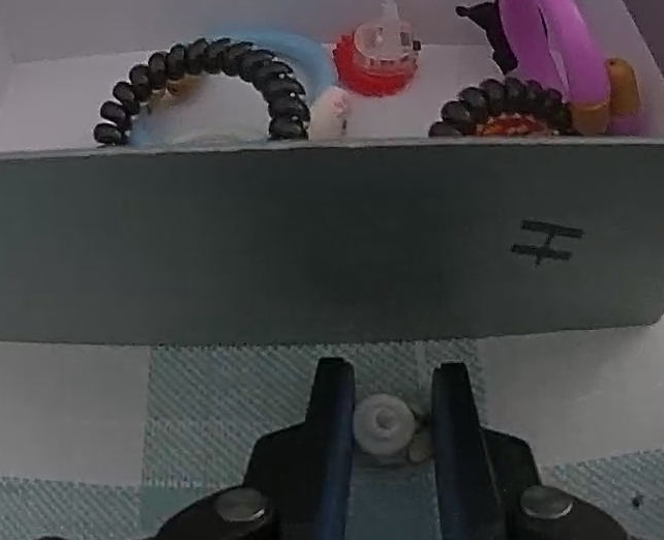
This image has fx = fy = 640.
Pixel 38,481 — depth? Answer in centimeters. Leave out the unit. 11.9
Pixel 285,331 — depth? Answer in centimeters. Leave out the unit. 12.9
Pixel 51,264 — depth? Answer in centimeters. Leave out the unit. 10.6
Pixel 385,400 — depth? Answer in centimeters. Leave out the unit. 12.4
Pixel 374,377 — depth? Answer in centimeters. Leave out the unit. 13.1
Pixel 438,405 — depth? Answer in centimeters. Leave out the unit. 10.9
